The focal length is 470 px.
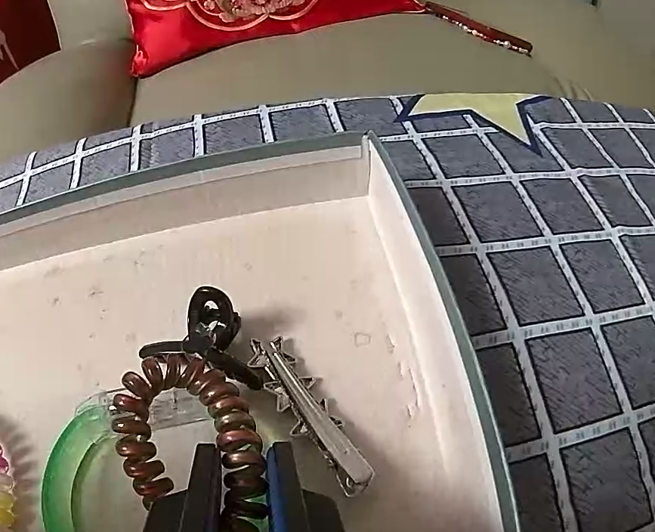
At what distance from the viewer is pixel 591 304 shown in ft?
0.577

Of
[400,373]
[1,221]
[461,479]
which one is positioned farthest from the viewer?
[1,221]

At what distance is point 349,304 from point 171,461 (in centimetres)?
8.6

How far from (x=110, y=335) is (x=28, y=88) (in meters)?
0.502

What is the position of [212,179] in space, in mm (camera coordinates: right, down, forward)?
(-47, -37, 191)

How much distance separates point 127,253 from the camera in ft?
0.645

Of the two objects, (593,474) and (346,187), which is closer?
(593,474)

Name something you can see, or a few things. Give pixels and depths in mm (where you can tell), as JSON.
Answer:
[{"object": "black clip", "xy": [210, 326], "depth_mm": 149}, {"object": "grey checked tablecloth", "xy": [630, 355], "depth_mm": 160}, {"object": "silver hair clip", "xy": [311, 416], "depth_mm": 140}, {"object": "tray", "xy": [114, 310], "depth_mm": 176}, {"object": "brown spiral hair tie", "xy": [175, 400]}, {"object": "green bangle", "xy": [69, 490]}]

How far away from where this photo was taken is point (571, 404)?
0.149 metres

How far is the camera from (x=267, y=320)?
0.171 m

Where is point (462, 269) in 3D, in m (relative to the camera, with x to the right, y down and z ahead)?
(0.056, 0.000, 0.188)

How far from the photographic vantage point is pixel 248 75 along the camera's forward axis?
50.3 cm

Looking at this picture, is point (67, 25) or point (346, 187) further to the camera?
point (67, 25)

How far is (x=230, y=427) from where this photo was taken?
4.66 inches

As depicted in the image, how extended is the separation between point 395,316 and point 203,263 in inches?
3.22

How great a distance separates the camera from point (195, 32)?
55.3 centimetres

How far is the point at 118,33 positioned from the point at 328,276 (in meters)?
0.772

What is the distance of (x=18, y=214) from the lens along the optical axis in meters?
0.181
